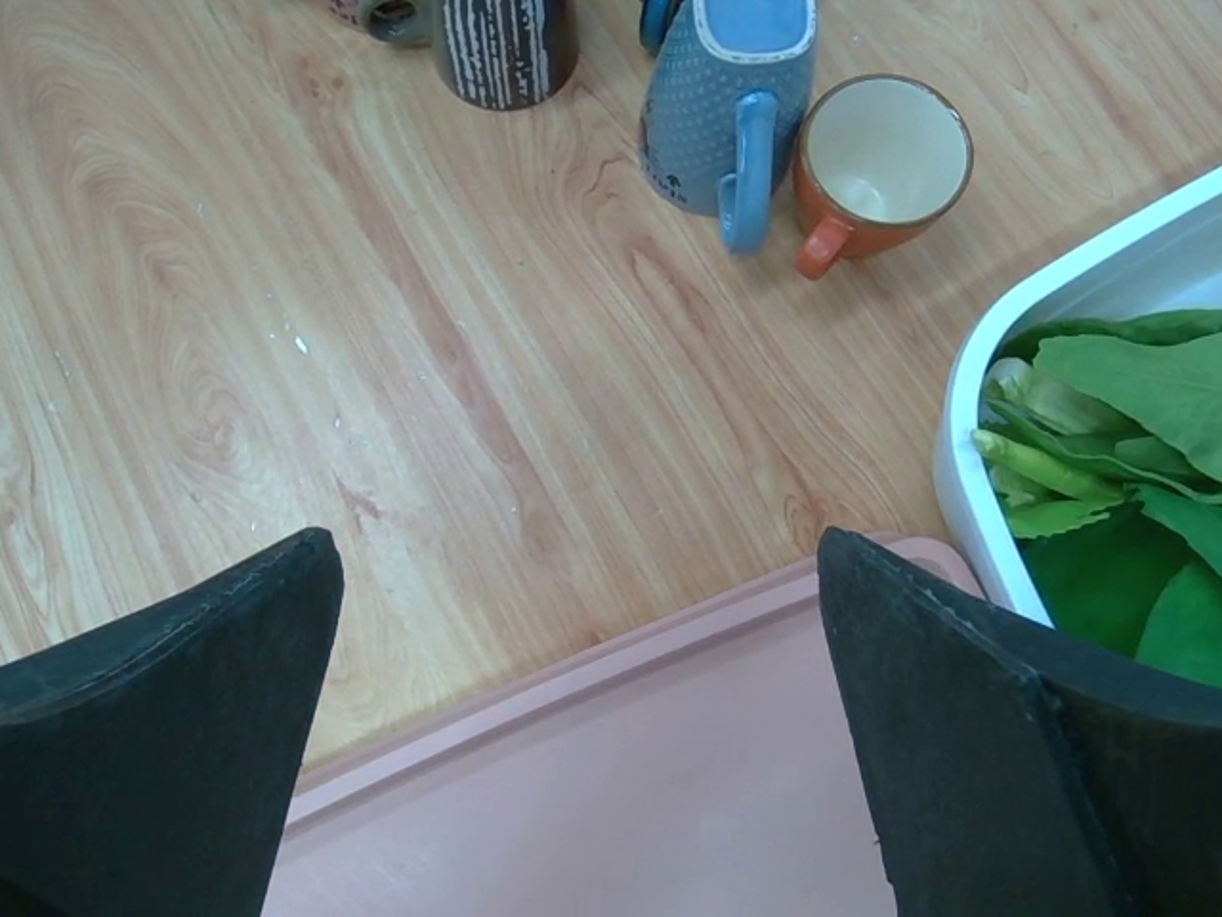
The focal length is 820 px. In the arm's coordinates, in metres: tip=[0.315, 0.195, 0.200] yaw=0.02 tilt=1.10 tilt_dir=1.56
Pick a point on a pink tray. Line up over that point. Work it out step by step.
Pink tray: pixel (636, 788)
Spot straight below the gripper: (554, 602)
Offset right in the image ≈ 0.031 m
Offset up in the image ≈ -0.070 m
Image right, in the arm's axes = (cos(yaw), sin(yaw)) = (cos(0.02), sin(0.02)) = (1.000, 0.020)
Image up, in the arm's axes = (-sin(yaw), cos(yaw)) = (-0.020, 1.000)
Move = offset right × image right + offset up × image up = 0.031 × (1.000, 0.020) + (-0.070) × (-0.020, 1.000) = (0.032, -0.069) m
Goal = tip + move = (0.315, 0.195) + (0.032, -0.069) = (0.347, 0.126) m
Distance to move = √(0.032² + (-0.069)²) = 0.076 m
Lined up before the move (within 0.02 m)? 0.076 ≥ 0.02, so no
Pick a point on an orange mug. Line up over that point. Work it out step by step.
Orange mug: pixel (883, 142)
Spot straight below the gripper: (554, 602)
Offset right in the image ≈ 0.125 m
Offset up in the image ≈ 0.170 m
Image right, in the arm's axes = (cos(yaw), sin(yaw)) = (cos(0.02), sin(0.02)) = (1.000, 0.020)
Image up, in the arm's axes = (-sin(yaw), cos(yaw)) = (-0.020, 1.000)
Move = offset right × image right + offset up × image up = 0.125 × (1.000, 0.020) + 0.170 × (-0.020, 1.000) = (0.122, 0.173) m
Goal = tip + move = (0.315, 0.195) + (0.122, 0.173) = (0.437, 0.368) m
Distance to move = √(0.122² + 0.173²) = 0.212 m
Lined up before the move (within 0.02 m)? 0.212 ≥ 0.02, so no
